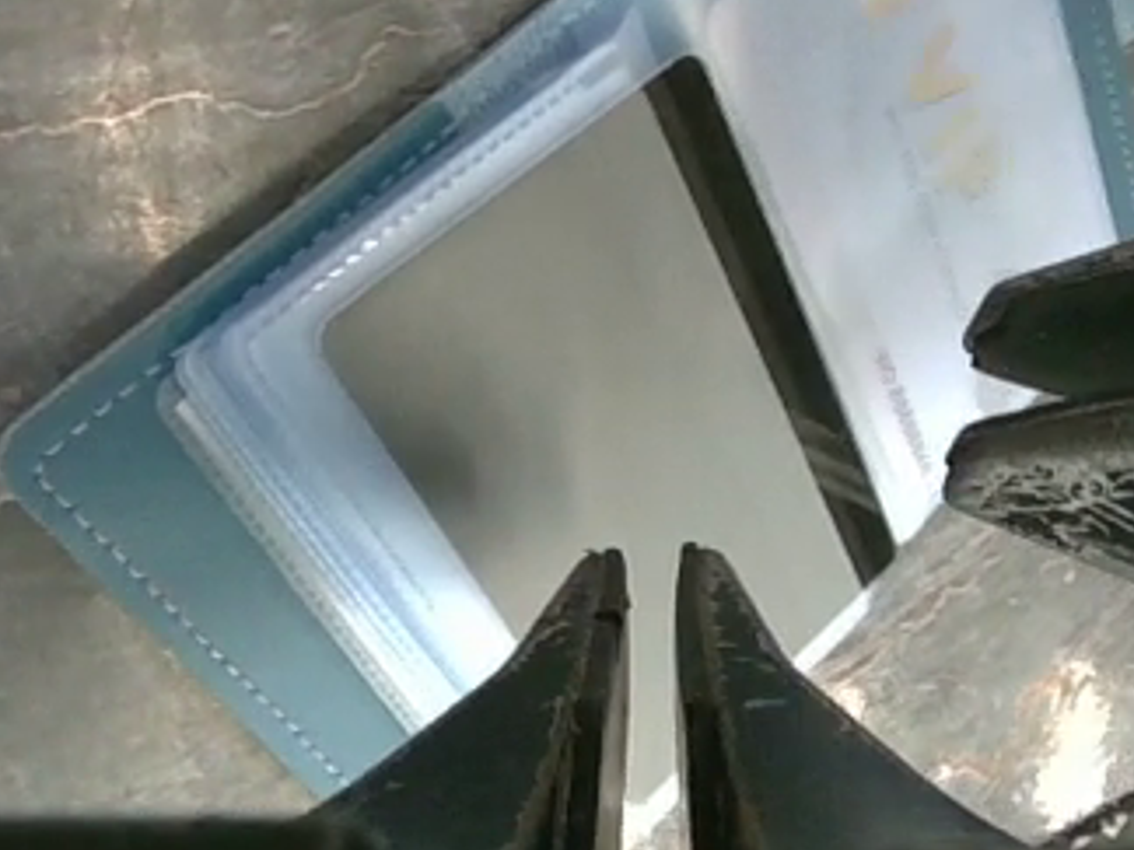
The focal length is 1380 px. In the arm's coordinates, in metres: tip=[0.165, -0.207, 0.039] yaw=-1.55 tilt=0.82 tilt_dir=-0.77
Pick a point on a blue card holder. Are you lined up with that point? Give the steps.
Blue card holder: at (281, 564)
Going straight down, the gripper lands at: (545, 534)
Error right in the picture ≈ -0.031 m
Error up in the picture ≈ 0.002 m
Picture right, in the arm's axes = (cos(yaw), sin(yaw)) = (cos(-1.55), sin(-1.55)) = (0.021, -1.000)
Picture up, in the arm's axes = (-sin(yaw), cos(yaw)) = (1.000, 0.021)
Move = error right × picture right + error up × picture up = -0.031 × (0.021, -1.000) + 0.002 × (1.000, 0.021) = (0.001, 0.031) m
New position = tip + move = (0.165, -0.207) + (0.001, 0.031) = (0.166, -0.176) m
Length of the move = √(0.001² + 0.031²) = 0.031 m
Lined up (within 0.02 m)? 0.031 ≥ 0.02, so no
